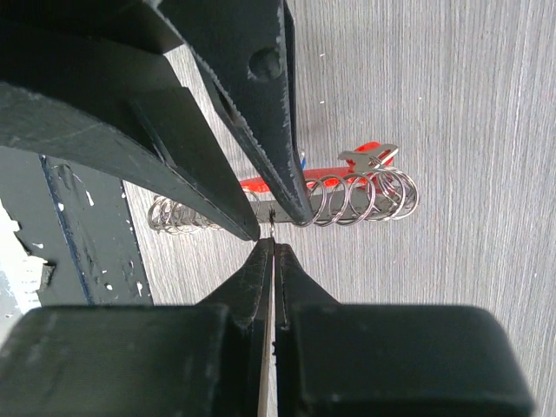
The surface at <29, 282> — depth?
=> Roughly 12.3 inches.
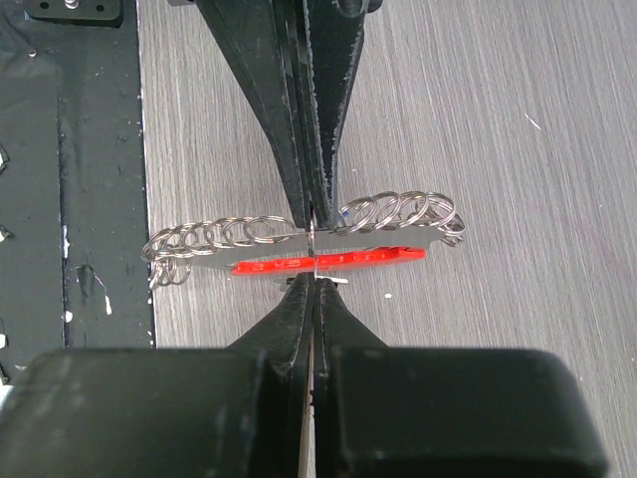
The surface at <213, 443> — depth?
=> Roughly 1.2 inches.
